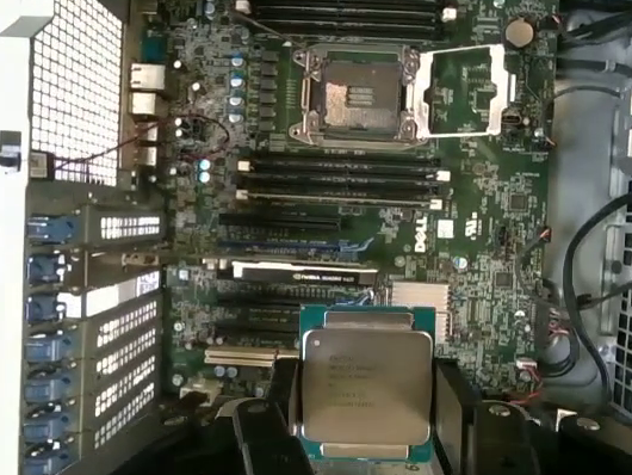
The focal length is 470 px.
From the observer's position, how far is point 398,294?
1.147 ft

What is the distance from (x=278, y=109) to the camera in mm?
352

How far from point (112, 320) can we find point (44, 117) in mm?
121

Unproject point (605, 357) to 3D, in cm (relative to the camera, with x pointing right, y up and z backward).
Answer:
(22.8, -9.5, -36.3)

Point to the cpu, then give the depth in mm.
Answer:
[365,383], 156 mm

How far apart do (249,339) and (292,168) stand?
0.133 meters

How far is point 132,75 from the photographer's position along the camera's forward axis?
0.327 meters

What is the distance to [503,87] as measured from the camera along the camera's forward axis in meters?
0.311

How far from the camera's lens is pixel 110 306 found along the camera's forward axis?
28.4 cm

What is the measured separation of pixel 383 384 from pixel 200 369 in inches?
9.55

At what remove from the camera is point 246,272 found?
11.40 inches

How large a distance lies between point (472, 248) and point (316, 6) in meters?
0.215

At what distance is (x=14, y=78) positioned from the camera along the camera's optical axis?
208mm

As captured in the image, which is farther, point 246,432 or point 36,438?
point 36,438

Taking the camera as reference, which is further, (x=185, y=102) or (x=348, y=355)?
(x=185, y=102)

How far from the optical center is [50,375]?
0.246 metres

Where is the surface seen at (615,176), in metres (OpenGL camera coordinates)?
(0.235, 0.048, -0.358)

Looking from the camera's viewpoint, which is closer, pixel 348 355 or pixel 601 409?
pixel 348 355
